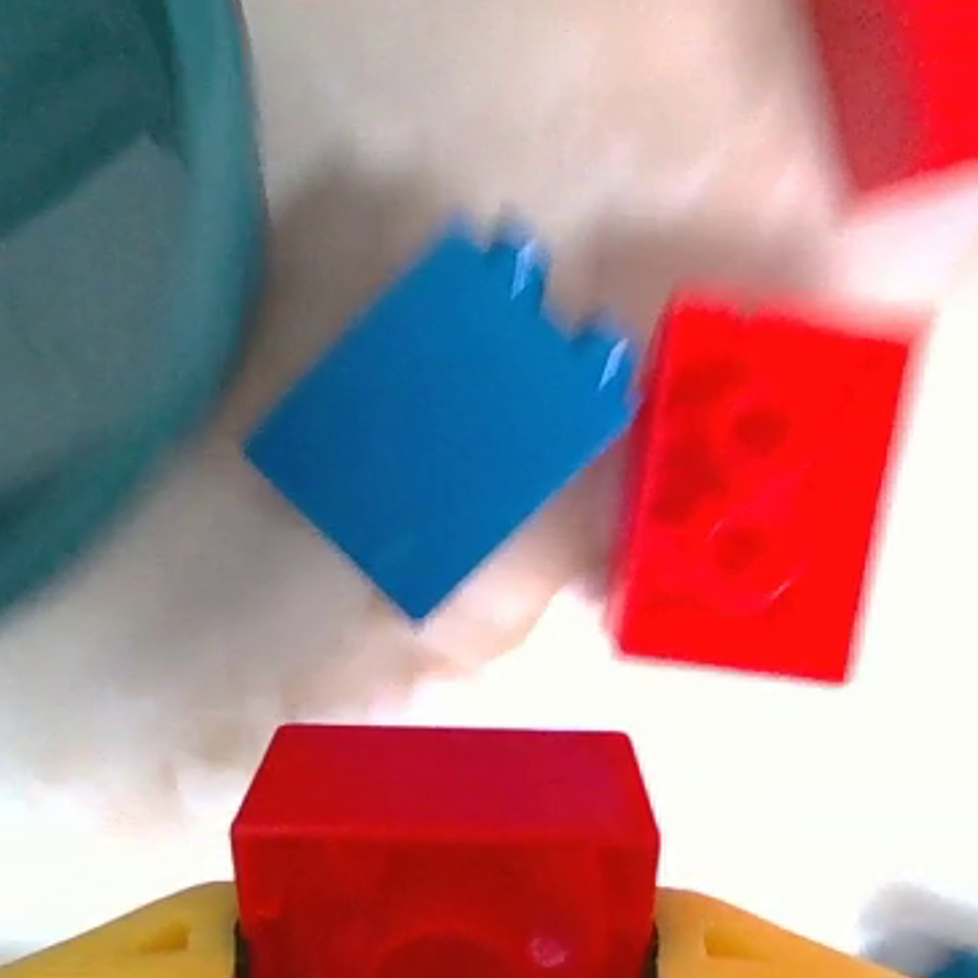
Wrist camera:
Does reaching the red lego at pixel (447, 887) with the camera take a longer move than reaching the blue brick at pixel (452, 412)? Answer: No
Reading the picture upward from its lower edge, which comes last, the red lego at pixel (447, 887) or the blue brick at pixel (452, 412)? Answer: The blue brick
